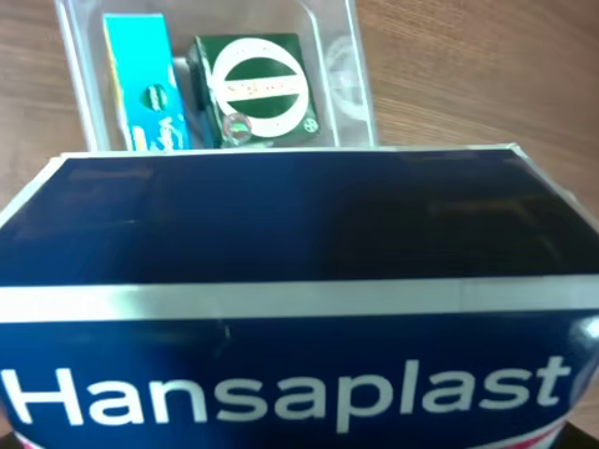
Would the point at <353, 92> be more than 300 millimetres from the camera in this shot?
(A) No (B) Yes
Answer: (A) No
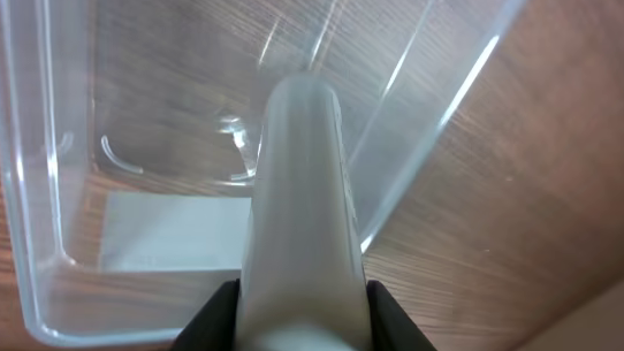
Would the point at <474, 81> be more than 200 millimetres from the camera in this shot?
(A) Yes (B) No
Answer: (A) Yes
